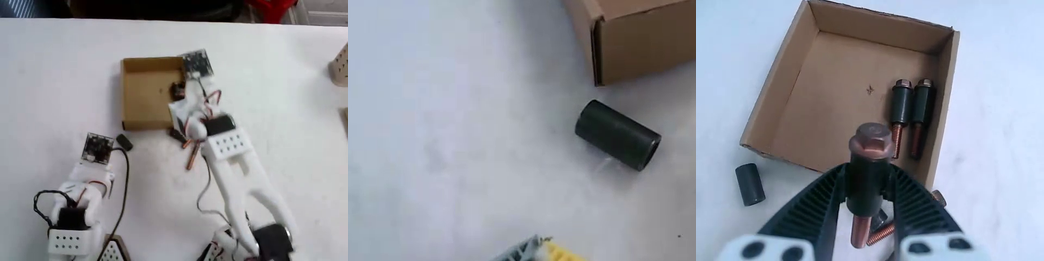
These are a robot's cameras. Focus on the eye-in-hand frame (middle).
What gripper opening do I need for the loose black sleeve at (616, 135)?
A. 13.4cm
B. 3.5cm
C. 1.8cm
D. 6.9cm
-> C. 1.8cm
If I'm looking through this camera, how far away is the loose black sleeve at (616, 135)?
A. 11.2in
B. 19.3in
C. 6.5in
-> C. 6.5in
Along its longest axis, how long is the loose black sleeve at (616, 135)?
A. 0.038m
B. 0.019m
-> A. 0.038m
